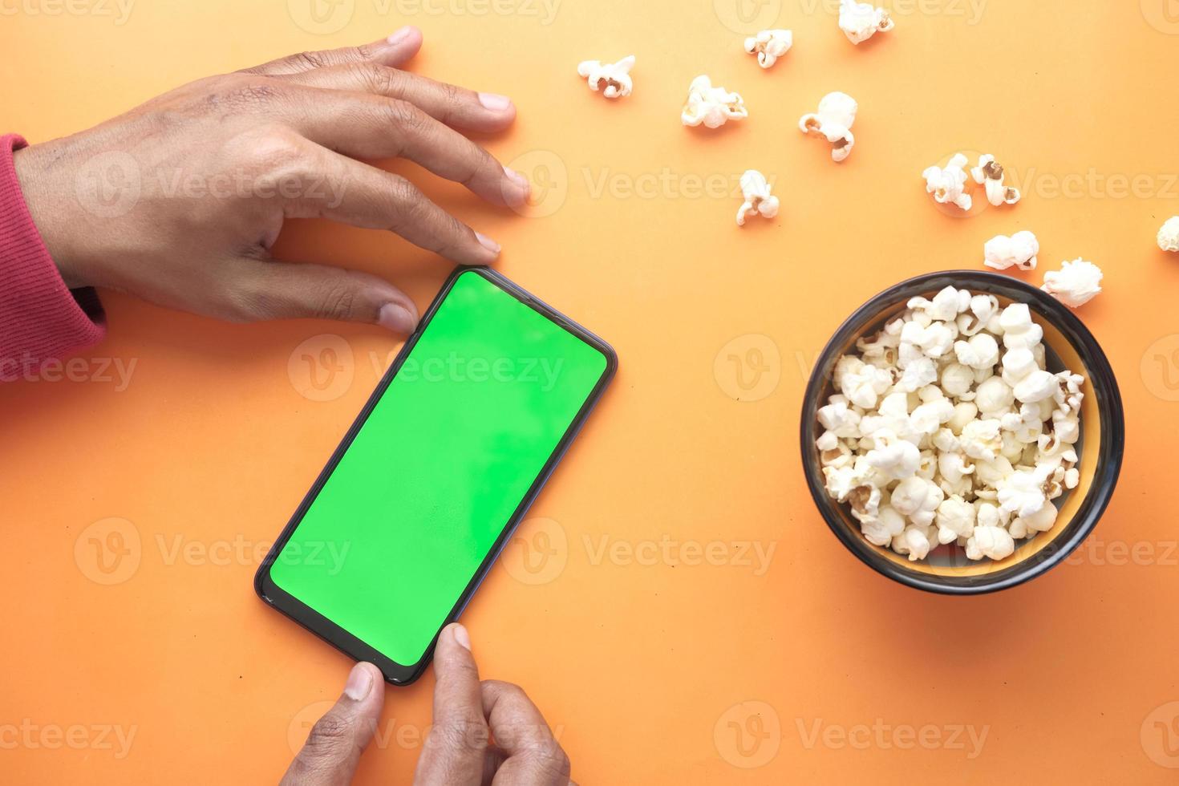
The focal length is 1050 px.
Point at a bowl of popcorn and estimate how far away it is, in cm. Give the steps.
Position in the image: (962, 431)
Edge pixels: (860, 559), (1063, 306)
Size in pixels = √((1063 − 860)² + (559 − 306)²) = 324 px
True size ≈ 13.0 cm
Distance from the camera = focal length × true size / size in pixels = 1050 × 13.0 / 324 = 42.1 cm
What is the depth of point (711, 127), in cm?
48.6
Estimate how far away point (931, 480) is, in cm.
42.6
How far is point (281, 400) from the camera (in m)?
0.49
